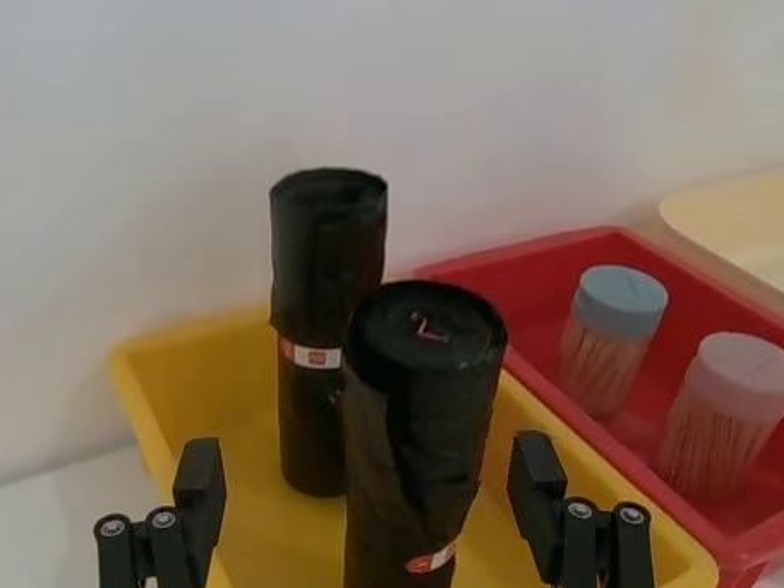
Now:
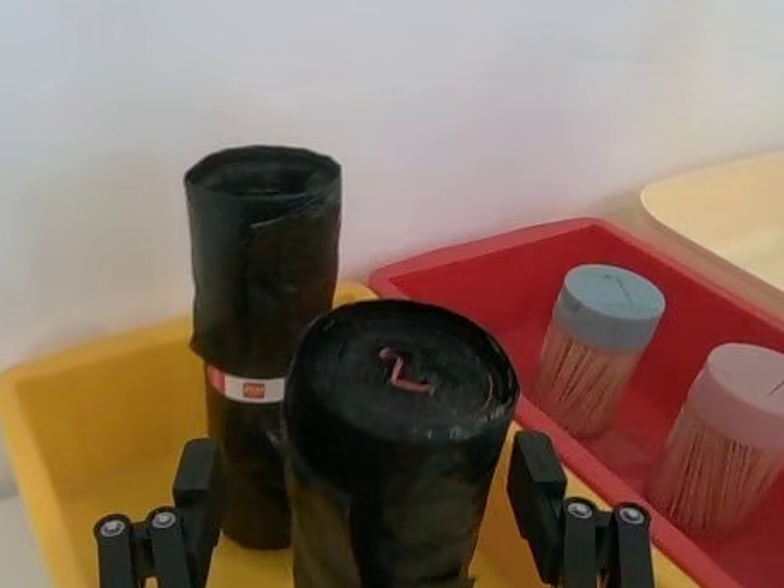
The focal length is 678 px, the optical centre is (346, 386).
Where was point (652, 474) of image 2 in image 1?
[656, 446]
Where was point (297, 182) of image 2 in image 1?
[354, 195]
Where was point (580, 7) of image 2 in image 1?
[598, 44]
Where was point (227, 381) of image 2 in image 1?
[296, 351]
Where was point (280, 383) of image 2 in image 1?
[337, 352]
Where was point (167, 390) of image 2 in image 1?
[243, 365]
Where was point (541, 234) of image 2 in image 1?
[565, 239]
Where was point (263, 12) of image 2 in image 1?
[328, 61]
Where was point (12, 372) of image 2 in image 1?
[124, 347]
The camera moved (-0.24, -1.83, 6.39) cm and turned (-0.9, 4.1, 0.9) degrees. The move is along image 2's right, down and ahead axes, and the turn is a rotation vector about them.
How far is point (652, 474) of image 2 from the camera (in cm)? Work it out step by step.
Match in image 1: (656, 446)
Lens distortion: small
Corrected for the turn = (656, 446) rotated by (0.9, -4.1, -0.9) degrees = (600, 429)
Parallax in x = 600 - 652 = -52 px
Pixels from centre = 600 - 346 = 254 px
Depth = (focal length × move right - pixels from centre × move ahead) / parallax = (678 × (-0.24) - 254 × 6.39) / (-52) = (-162.72 - 1623.06) / (-52) = -1785.78 / (-52) = 34.3 cm
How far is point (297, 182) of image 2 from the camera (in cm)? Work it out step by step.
Match in image 1: (354, 195)
Lens distortion: small
Corrected for the turn = (354, 195) rotated by (0.9, -4.1, -0.9) degrees = (302, 183)
Parallax in x = 302 - 297 = 5 px, too small to triangulate
Depth by eye ≈ 21.8 cm
